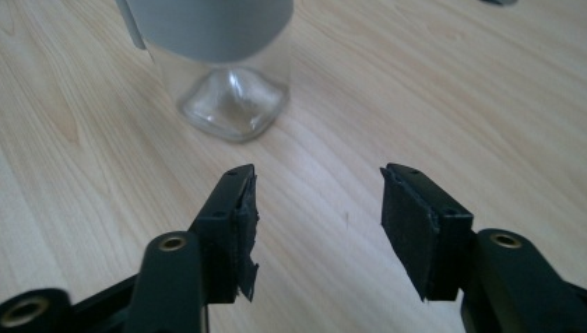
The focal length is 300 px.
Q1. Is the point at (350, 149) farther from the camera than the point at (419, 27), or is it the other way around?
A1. The point at (419, 27).

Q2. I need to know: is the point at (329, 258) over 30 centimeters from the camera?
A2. No.

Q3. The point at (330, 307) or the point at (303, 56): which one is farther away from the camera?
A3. The point at (303, 56).

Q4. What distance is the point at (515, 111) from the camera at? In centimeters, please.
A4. ~23.0 centimeters.

